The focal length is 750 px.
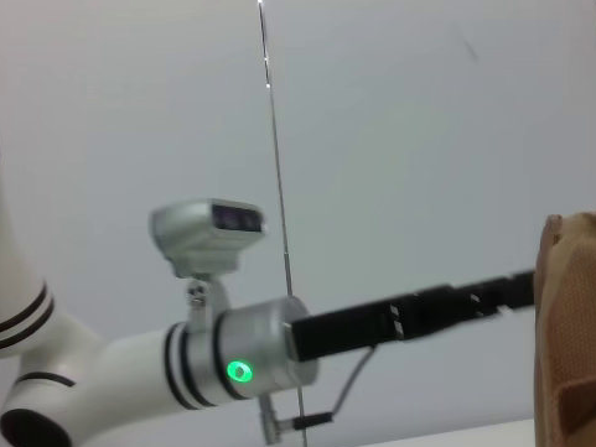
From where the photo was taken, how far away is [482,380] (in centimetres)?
84.9

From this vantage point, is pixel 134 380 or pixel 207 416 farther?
pixel 207 416

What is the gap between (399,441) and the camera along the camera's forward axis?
83.3 cm

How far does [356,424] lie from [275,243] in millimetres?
221

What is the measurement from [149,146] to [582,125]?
49.3 cm

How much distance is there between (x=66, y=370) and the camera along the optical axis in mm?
515

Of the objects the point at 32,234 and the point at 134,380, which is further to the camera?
the point at 32,234

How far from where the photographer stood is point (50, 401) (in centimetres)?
50.8

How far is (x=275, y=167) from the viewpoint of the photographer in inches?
32.69

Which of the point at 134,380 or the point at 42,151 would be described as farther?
the point at 42,151

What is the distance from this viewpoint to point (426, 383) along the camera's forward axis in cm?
84.5

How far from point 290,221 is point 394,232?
11.9 cm

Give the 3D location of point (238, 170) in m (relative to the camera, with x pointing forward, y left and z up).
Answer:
(0.826, 0.065, 0.059)

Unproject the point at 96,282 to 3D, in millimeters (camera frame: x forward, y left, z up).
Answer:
(821, 216, -64)

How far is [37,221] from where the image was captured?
0.811m

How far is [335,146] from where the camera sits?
0.837 meters

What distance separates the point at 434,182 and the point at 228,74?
260 millimetres

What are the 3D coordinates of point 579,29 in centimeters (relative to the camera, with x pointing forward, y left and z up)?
(85.8, -32.5, 22.5)

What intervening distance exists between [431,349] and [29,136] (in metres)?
0.495

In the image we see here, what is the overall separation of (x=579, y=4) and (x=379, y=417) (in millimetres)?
526

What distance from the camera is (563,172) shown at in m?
0.859
